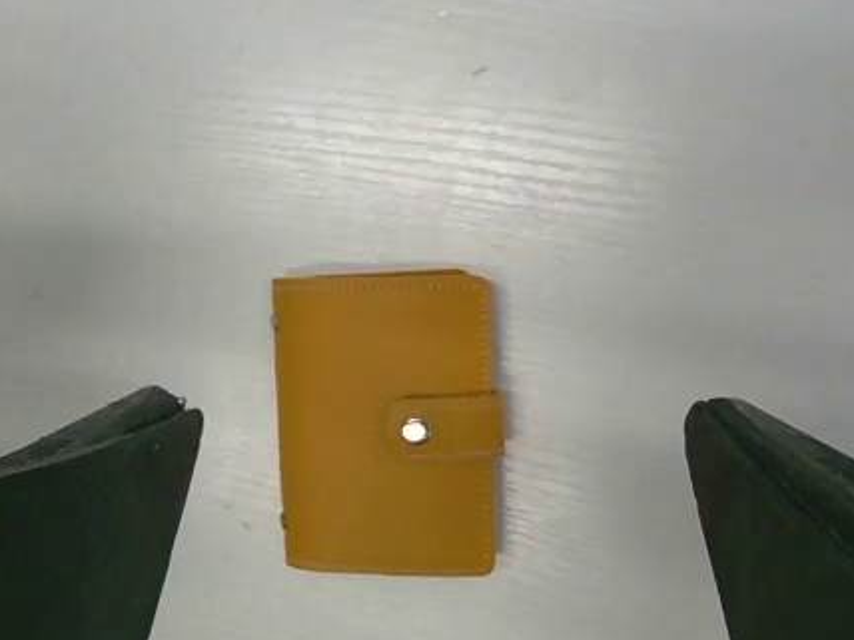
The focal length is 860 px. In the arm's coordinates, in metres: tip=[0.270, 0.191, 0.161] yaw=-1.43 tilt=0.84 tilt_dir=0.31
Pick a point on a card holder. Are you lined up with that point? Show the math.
Card holder: at (392, 411)
Going straight down, the gripper lands at: (525, 338)
Error right in the picture ≈ -0.044 m
Error up in the picture ≈ -0.025 m
Picture right, in the arm's axes = (cos(yaw), sin(yaw)) = (cos(-1.43), sin(-1.43)) = (0.140, -0.990)
Picture up, in the arm's axes = (-sin(yaw), cos(yaw)) = (0.990, 0.140)
Move = error right * picture right + error up * picture up = -0.044 * (0.140, -0.990) + (-0.025) * (0.990, 0.140) = (-0.031, 0.040) m
Target = tip + move = (0.270, 0.191) + (-0.031, 0.040) = (0.239, 0.231) m
Distance to move = sqrt((-0.031)^2 + 0.040^2) = 0.051 m
Lined up (within 0.02 m)? 0.051 >= 0.02, so no
